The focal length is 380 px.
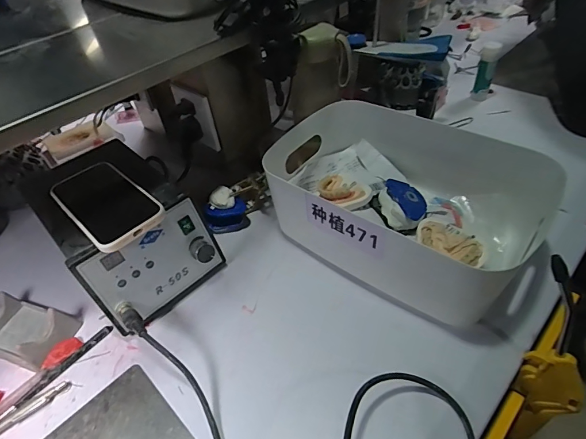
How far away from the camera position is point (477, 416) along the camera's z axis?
1.120ft

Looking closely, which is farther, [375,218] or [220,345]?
[375,218]

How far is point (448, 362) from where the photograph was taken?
0.37 meters

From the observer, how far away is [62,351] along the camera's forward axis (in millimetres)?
415

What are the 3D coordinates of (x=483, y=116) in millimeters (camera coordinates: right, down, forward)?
(337, -183, 664)

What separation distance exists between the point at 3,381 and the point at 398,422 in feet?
1.37

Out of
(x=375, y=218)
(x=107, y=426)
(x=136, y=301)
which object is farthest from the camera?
(x=375, y=218)

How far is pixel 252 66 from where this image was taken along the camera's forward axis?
0.53 meters

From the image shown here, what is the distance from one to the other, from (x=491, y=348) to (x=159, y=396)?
341 millimetres

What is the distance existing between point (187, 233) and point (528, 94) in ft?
2.17

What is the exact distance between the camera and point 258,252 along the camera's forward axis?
501 millimetres

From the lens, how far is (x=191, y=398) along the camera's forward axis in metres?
0.37

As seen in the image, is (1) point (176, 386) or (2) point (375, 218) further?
(2) point (375, 218)

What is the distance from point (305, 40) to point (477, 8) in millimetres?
757

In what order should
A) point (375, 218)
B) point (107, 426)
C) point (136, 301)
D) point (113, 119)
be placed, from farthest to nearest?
point (113, 119) > point (375, 218) > point (136, 301) > point (107, 426)

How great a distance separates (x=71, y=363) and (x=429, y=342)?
0.39 metres

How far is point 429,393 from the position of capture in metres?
0.35

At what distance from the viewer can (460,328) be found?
1.291ft

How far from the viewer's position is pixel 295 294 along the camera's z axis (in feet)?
1.47

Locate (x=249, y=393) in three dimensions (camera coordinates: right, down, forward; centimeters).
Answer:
(-4.4, 17.5, 37.8)

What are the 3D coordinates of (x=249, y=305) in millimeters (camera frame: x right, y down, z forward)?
(-52, 102, 447)

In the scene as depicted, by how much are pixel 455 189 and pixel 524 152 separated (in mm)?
100
